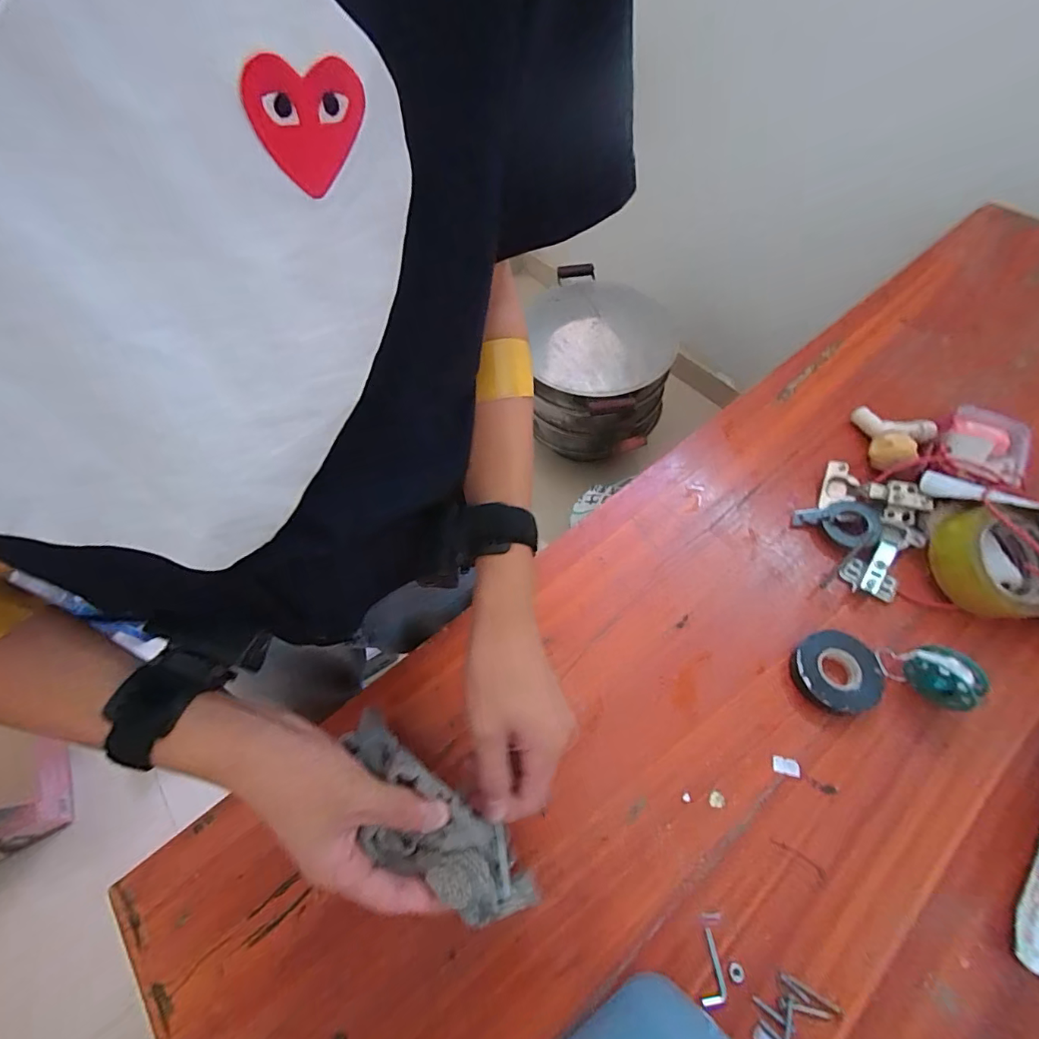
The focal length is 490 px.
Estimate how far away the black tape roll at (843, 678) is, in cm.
46.7
